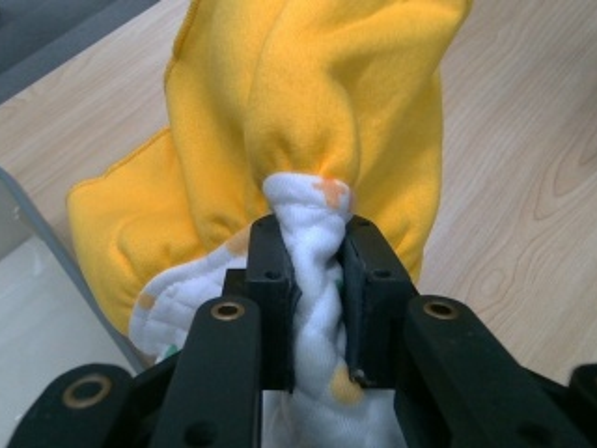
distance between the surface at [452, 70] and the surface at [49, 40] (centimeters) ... 145.0
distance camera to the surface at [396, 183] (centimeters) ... 11.7
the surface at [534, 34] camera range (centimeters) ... 40.8
